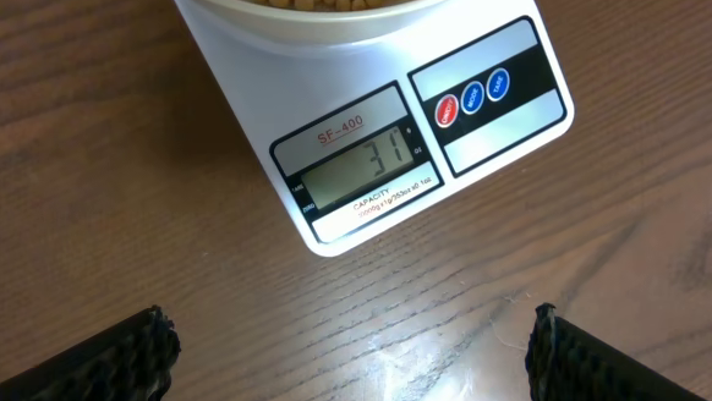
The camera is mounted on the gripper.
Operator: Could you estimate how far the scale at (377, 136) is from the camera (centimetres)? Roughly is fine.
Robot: 19
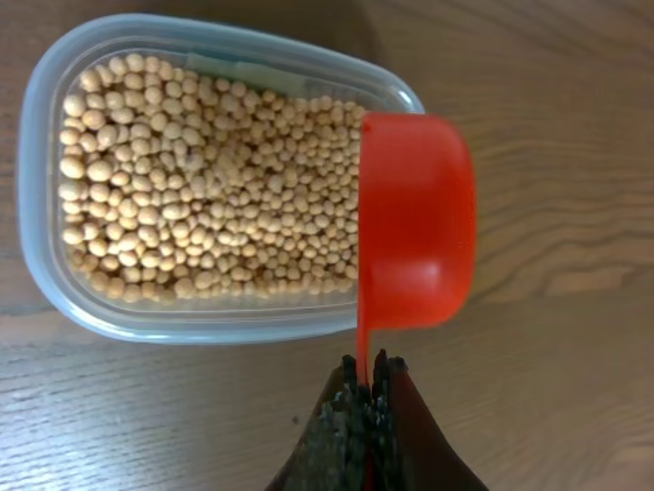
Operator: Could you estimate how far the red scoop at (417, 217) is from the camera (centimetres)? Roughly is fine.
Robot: 9
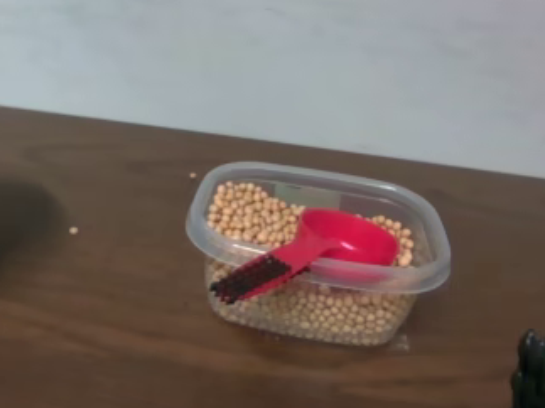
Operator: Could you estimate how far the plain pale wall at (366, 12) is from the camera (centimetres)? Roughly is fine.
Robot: 56
